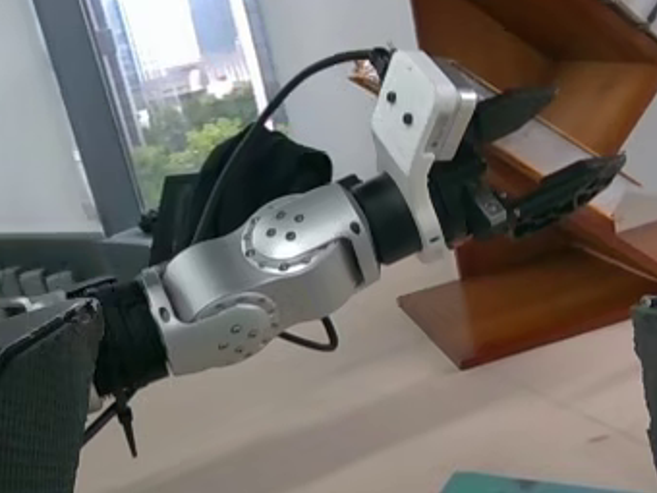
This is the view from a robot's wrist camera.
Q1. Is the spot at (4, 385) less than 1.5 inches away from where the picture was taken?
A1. No

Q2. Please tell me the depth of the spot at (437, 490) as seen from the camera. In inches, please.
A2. 15.3 inches

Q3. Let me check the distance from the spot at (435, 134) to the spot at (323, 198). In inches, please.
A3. 2.5 inches

